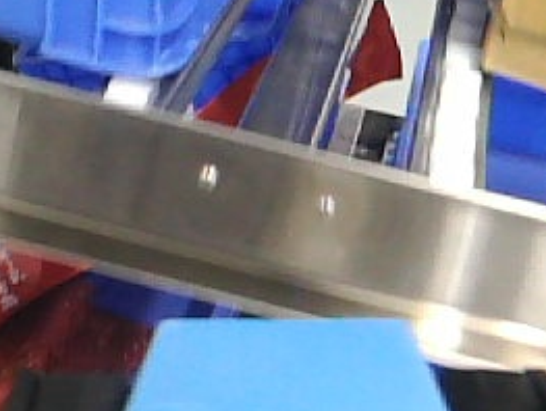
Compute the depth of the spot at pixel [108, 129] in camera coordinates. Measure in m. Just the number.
0.467
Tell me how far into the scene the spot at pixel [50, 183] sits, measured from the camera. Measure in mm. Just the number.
493
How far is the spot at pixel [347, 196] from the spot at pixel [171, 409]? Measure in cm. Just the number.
37.3
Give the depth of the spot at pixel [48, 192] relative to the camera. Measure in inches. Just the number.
19.5
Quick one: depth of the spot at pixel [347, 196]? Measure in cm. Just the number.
46.7
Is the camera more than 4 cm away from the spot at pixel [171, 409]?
Yes.
